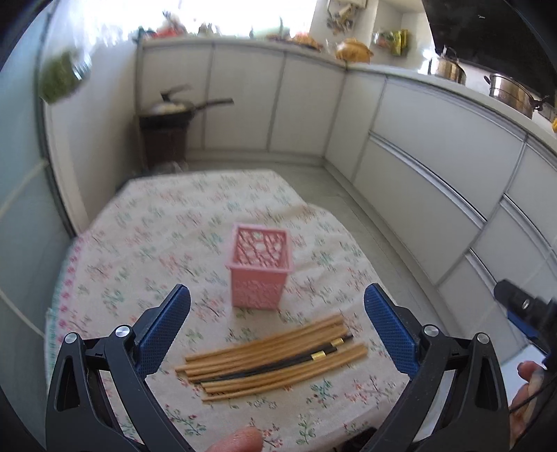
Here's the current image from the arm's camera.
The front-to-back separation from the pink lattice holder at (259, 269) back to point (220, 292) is 68 millimetres.
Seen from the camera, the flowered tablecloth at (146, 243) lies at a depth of 337 millimetres.
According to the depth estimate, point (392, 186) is 863 millimetres from the camera.
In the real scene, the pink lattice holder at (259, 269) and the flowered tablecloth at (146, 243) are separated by 242 millimetres, point to point.
